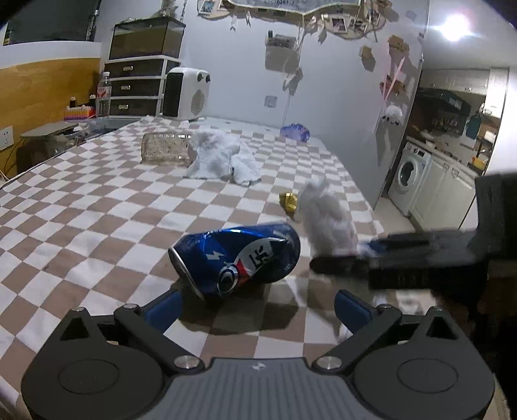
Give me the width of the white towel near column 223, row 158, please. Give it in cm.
approx. 13.7 centimeters
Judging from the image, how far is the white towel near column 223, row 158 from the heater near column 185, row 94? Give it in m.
approx. 0.538 meters
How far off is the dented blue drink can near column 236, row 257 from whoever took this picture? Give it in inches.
approx. 6.2 inches
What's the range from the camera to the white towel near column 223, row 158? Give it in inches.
approx. 16.9 inches
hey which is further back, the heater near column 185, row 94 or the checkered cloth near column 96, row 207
the heater
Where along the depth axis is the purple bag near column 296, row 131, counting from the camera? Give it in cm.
approx. 81.2 centimeters
